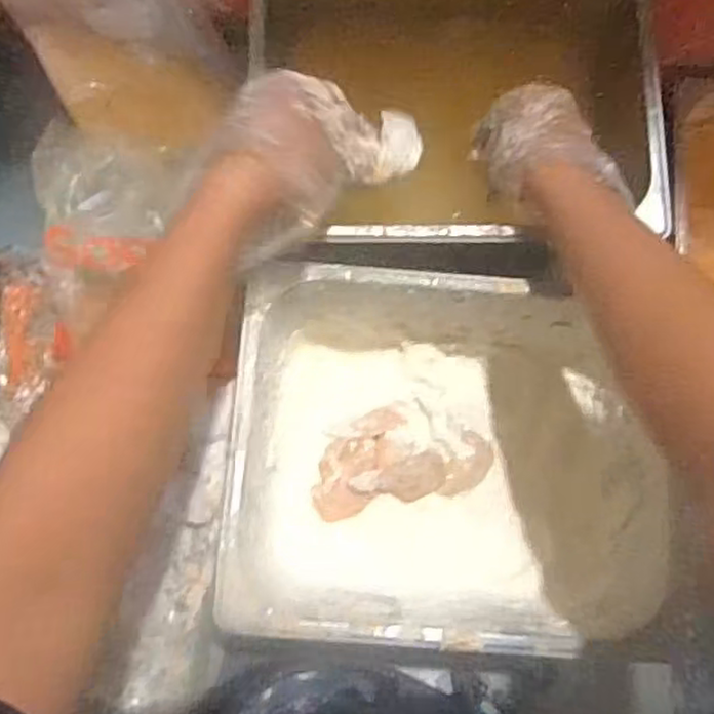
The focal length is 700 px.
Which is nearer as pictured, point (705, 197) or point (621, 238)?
point (621, 238)

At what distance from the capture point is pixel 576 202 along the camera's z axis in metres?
0.470

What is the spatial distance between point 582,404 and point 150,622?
43.6 cm

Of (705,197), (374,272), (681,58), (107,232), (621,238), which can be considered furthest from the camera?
(705,197)

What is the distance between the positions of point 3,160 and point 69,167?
176 millimetres

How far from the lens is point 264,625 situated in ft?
1.590

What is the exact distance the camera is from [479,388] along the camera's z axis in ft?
2.125

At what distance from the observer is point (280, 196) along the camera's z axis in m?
0.424

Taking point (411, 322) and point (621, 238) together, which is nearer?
point (621, 238)

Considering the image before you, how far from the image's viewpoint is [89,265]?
58.2cm

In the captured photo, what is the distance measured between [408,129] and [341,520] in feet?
1.120

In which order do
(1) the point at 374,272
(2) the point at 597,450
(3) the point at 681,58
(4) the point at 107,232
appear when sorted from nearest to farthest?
1. (1) the point at 374,272
2. (4) the point at 107,232
3. (2) the point at 597,450
4. (3) the point at 681,58

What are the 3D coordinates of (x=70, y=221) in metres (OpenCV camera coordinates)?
(-0.232, -0.110, 0.567)

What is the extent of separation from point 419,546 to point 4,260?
45.9 centimetres

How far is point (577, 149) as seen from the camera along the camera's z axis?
508 mm

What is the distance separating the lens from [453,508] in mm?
625

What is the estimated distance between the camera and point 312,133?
0.449m

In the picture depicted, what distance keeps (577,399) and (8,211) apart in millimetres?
581

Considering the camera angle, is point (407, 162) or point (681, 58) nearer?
point (407, 162)

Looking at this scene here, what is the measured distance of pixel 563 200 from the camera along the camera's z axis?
0.473m

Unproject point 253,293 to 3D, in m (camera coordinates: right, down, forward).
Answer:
(-0.079, -0.048, 0.539)

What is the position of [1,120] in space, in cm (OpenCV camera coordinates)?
(-34.6, -23.0, 68.2)

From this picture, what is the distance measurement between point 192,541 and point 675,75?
709 millimetres
